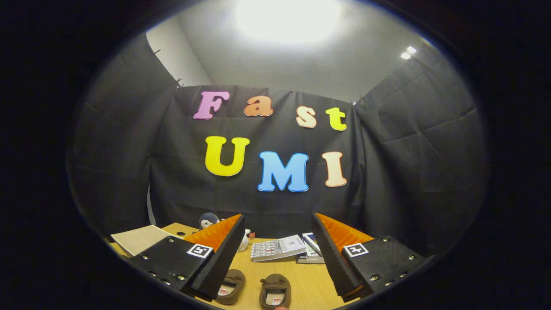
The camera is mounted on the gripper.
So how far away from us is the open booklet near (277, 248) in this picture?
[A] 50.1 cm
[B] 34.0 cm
[A] 50.1 cm
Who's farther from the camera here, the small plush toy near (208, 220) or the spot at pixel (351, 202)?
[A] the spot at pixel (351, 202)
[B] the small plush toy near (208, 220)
[A] the spot at pixel (351, 202)
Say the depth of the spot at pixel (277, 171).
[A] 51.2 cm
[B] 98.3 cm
[B] 98.3 cm
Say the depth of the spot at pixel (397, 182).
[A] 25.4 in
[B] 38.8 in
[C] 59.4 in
[A] 25.4 in
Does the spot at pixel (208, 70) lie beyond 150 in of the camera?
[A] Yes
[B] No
[B] No
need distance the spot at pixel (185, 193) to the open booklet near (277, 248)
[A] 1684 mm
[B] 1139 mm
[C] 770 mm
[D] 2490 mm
[C] 770 mm
